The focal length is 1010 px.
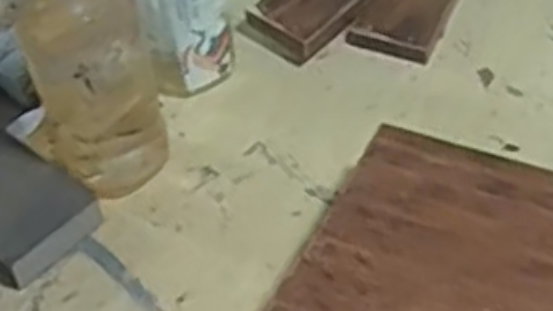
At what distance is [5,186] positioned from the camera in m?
0.660

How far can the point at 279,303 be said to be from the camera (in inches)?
21.37

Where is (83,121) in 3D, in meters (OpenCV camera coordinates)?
(-0.116, -0.020, 0.611)

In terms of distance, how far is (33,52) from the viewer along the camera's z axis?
580mm

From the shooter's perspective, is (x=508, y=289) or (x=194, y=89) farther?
(x=194, y=89)

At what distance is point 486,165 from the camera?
1.988ft

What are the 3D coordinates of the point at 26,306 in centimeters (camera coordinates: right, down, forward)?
(-15.2, 9.2, 62.6)

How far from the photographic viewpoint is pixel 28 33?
1.912 ft

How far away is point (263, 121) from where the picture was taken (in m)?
0.724

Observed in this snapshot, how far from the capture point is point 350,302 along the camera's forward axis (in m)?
0.544

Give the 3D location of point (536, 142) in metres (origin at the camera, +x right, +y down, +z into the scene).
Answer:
(0.179, -0.009, 0.688)

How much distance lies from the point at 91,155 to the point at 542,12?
1.193 ft

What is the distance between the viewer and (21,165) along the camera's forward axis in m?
0.665

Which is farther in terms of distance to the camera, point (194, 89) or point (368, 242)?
point (194, 89)

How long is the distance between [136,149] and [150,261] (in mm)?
72

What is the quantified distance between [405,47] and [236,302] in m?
0.238

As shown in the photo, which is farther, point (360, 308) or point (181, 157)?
point (181, 157)

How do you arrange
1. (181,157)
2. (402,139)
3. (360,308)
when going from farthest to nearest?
1. (181,157)
2. (402,139)
3. (360,308)

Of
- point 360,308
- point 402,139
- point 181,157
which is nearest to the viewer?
point 360,308

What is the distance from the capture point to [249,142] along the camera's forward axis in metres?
0.718

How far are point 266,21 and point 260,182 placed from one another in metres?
0.128

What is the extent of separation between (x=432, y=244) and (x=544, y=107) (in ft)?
0.649

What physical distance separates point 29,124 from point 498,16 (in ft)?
1.175
